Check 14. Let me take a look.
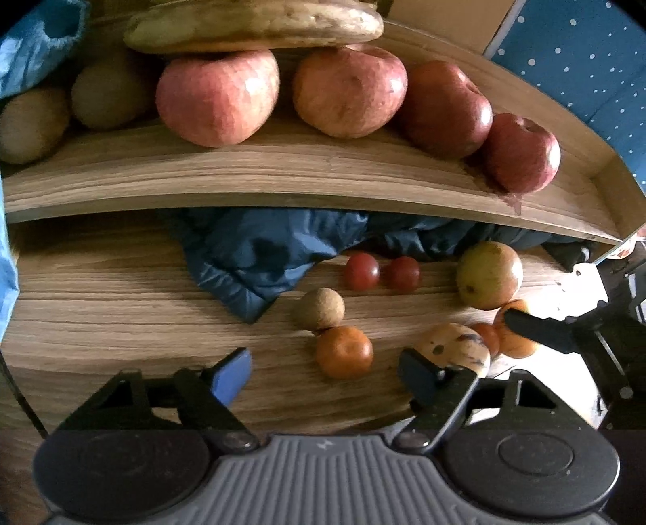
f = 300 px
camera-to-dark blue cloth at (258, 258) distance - 16.7 centimetres.
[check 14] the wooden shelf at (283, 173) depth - 14.7 centimetres.
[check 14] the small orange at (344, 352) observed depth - 15.9 centimetres.
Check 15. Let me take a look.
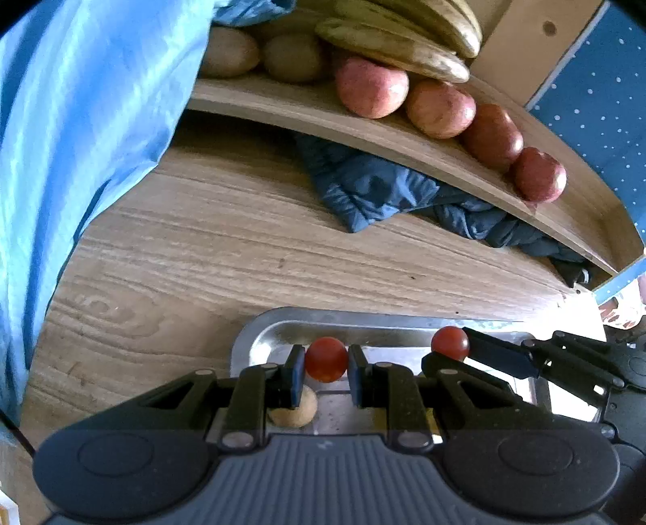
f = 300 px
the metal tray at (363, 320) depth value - 20.3 centimetres.
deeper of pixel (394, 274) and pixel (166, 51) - Pixel (394, 274).
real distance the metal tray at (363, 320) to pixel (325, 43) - 23.7 centimetres.
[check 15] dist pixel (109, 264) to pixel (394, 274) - 22.8 centimetres.
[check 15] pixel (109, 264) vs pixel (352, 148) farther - Pixel (352, 148).
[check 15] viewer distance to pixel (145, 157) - 20.6 centimetres.
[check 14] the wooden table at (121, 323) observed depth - 15.5 centimetres.
